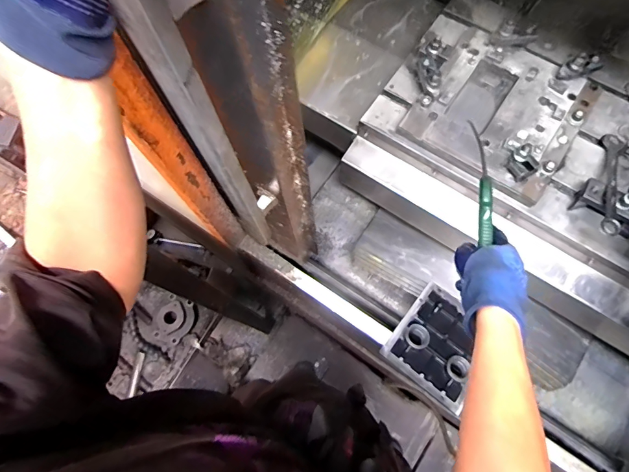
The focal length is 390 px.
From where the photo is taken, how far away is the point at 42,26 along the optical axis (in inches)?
8.89

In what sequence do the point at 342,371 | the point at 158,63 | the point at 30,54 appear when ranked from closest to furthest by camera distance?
the point at 30,54 < the point at 158,63 < the point at 342,371

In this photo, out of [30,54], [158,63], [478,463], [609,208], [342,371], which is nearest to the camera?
[30,54]

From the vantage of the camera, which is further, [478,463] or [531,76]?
[531,76]

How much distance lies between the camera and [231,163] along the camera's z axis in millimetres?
460

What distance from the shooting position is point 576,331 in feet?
3.28

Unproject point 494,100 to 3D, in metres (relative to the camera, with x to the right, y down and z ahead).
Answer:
(0.410, -0.310, 0.898)

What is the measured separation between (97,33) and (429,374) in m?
0.85

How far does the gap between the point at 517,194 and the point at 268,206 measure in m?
0.52

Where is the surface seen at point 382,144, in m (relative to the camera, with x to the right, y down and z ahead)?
(0.161, -0.216, 0.930)

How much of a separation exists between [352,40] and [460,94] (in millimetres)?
327

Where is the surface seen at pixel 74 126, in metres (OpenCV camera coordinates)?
(-0.166, -0.076, 0.272)

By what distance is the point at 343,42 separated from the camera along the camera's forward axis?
3.379 ft

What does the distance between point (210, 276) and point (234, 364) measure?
345 millimetres

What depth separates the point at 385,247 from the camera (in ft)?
3.60

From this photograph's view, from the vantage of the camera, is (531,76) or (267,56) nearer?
(267,56)

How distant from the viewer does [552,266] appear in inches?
33.69

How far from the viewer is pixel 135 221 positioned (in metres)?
0.33

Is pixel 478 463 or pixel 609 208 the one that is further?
pixel 609 208

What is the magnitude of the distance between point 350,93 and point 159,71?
75.5 cm

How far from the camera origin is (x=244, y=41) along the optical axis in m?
0.34

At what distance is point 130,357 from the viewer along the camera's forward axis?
962 millimetres

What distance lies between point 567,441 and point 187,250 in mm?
1416
